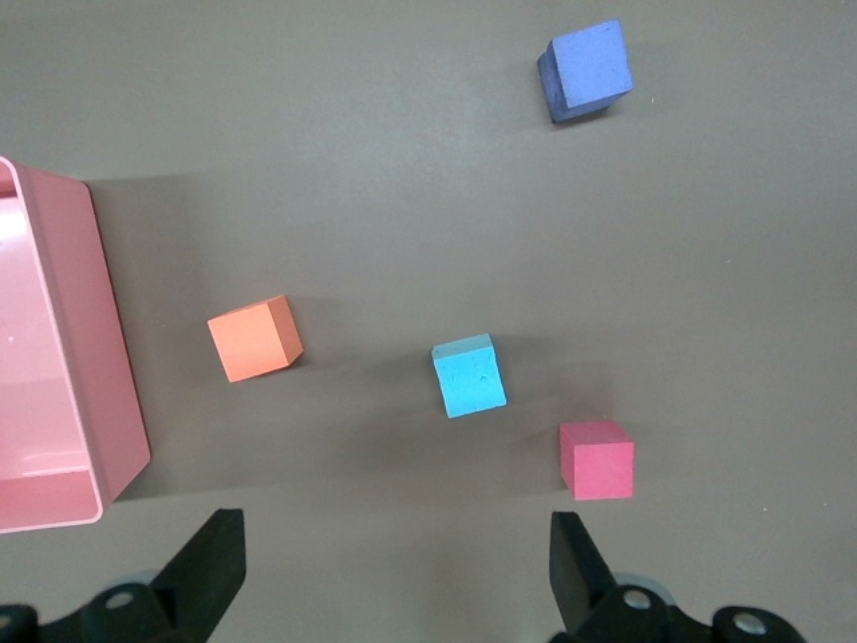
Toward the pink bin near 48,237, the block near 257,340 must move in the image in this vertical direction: up.
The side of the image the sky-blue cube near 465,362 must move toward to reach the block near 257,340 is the left.
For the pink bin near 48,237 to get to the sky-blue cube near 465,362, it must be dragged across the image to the right.
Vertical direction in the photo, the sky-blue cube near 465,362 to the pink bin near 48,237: up.
